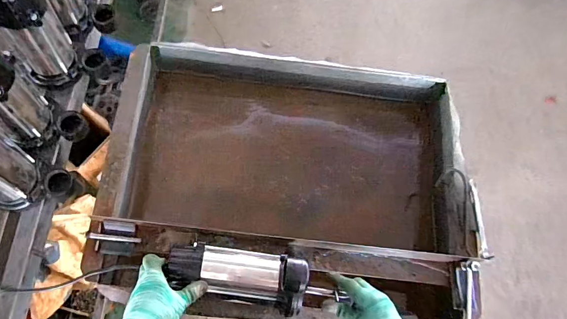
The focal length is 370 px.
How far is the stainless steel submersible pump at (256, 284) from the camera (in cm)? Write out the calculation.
Edge pixels: (169, 252), (348, 301)
True size ≈ 30.0 cm
Size in pixels = √((348 - 169)² + (301 - 252)²) = 186 px
Depth = focal length × true size / size in pixels = 370 × 30.0 / 186 = 59.7 cm
